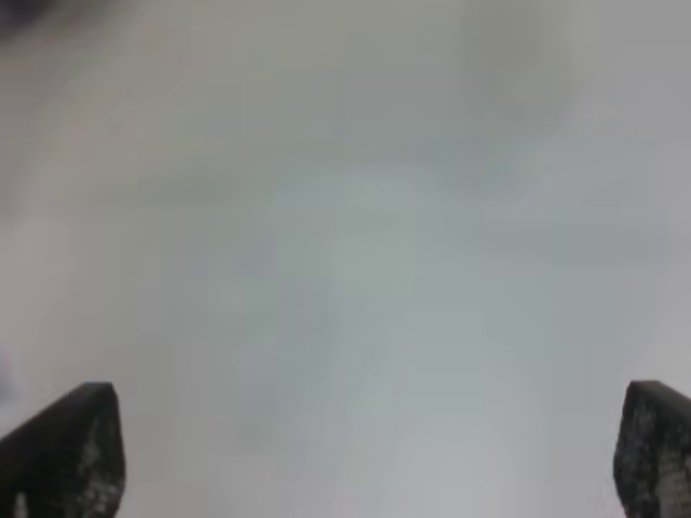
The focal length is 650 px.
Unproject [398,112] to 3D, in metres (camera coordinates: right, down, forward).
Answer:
(0.018, -0.048, 0.209)

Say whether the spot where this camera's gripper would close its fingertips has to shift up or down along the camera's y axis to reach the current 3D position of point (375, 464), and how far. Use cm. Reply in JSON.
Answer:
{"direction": "down", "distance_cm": 4.8}

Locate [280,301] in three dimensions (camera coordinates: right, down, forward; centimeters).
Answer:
(-2.4, 1.4, 24.4)

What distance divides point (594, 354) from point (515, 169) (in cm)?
6.7

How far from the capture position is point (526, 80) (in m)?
0.20

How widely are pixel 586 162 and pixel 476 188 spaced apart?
33 millimetres

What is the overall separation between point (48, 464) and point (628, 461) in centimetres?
9.5

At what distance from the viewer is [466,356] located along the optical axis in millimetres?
230

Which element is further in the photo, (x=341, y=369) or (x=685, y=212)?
(x=341, y=369)

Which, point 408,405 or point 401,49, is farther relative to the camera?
point 408,405

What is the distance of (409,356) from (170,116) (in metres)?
0.12

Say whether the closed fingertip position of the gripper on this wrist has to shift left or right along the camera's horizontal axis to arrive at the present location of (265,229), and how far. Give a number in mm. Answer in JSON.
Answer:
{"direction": "left", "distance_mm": 33}

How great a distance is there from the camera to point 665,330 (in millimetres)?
208

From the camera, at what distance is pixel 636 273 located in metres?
0.20

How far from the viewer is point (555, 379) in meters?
0.22

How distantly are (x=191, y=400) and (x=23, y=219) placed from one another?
0.327 ft

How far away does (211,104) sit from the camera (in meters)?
0.23

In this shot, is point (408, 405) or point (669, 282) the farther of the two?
point (408, 405)

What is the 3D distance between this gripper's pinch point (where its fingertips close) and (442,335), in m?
0.11

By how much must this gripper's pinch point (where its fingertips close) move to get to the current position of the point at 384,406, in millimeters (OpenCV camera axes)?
(11, 23, 126)

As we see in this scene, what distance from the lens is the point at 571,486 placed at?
0.770ft

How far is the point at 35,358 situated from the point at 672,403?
0.852 feet

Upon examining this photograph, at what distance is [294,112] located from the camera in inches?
8.62

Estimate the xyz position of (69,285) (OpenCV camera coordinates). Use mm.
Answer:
(-112, 9, 268)

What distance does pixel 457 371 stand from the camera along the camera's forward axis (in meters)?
0.23
